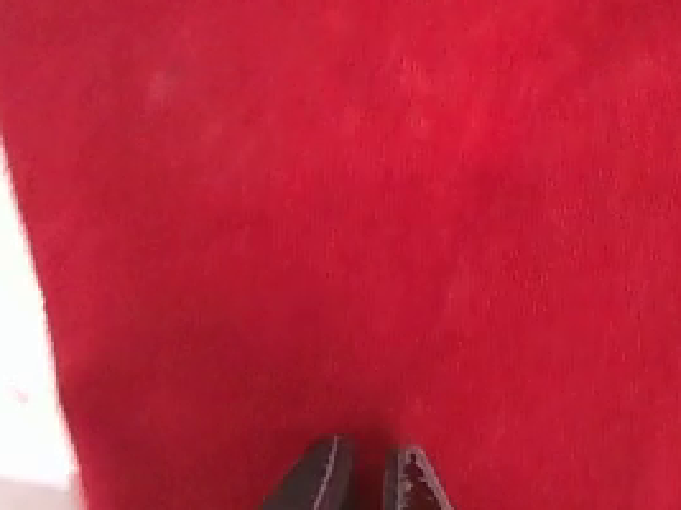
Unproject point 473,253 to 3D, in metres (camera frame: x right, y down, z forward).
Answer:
(0.020, 0.000, 0.148)

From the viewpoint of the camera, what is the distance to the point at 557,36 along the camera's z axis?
0.14 m

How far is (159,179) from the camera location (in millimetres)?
144

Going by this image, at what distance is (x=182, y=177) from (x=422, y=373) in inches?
1.81

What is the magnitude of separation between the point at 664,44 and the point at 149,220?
0.257 feet

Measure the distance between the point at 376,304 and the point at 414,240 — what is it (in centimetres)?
1.1

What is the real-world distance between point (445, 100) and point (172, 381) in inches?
2.27

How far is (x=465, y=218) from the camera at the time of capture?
14.7cm

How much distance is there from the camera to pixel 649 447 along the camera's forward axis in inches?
6.15

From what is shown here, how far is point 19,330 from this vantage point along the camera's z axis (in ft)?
0.50

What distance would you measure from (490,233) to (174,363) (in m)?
0.05

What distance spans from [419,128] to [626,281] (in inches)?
1.56

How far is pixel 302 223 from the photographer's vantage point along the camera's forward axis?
0.15m

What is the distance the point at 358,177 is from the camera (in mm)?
145

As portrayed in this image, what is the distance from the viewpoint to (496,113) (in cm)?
14.3

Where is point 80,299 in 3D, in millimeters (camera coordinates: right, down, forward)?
(-37, 7, 147)

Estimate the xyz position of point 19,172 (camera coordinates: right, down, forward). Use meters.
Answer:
(-0.045, -0.011, 0.143)

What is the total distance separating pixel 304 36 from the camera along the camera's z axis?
0.458 ft
